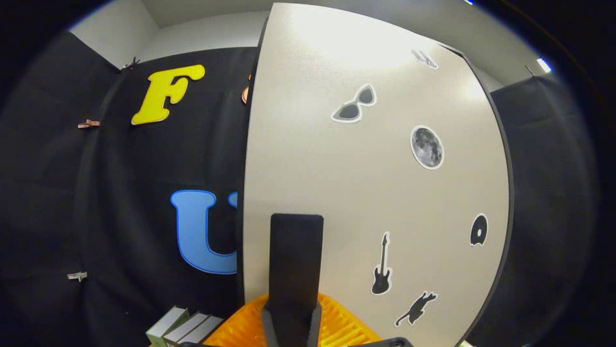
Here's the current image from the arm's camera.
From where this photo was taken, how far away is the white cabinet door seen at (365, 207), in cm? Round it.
19cm
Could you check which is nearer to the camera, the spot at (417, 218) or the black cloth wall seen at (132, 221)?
the spot at (417, 218)
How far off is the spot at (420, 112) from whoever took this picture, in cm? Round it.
22cm
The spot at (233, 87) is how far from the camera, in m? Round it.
0.75m
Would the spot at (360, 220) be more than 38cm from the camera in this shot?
no
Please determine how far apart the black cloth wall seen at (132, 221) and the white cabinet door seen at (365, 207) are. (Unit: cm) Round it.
85cm
